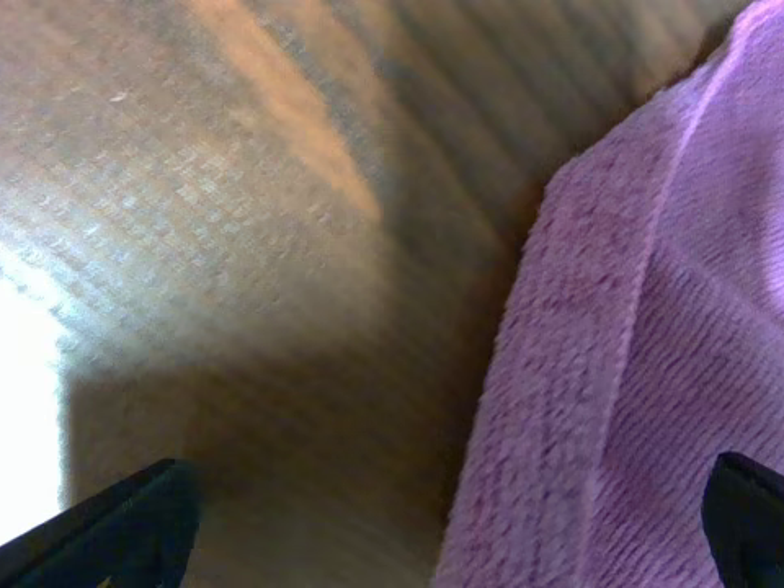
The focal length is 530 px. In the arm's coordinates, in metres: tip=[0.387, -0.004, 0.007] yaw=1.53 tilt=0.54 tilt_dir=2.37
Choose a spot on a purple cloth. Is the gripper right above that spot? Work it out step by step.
Purple cloth: at (732, 319)
Where the gripper would land: (401, 448)
Gap right in the image ≈ 0.081 m
Gap up in the image ≈ 0.026 m
Image right, in the arm's axes = (cos(yaw), sin(yaw)) = (cos(1.53), sin(1.53)) = (0.041, 0.999)
Image up, in the arm's axes = (-sin(yaw), cos(yaw)) = (-0.999, 0.041)
Move = gap right · image right + gap up · image up = 0.081 · (0.041, 0.999) + 0.026 · (-0.999, 0.041) = (-0.023, 0.082) m
Goal = tip + move = (0.387, -0.004) + (-0.023, 0.082) = (0.364, 0.078) m
Distance to move = √((-0.023)² + 0.082²) = 0.085 m
Lined up (within 0.02 m)? 0.085 ≥ 0.02, so no
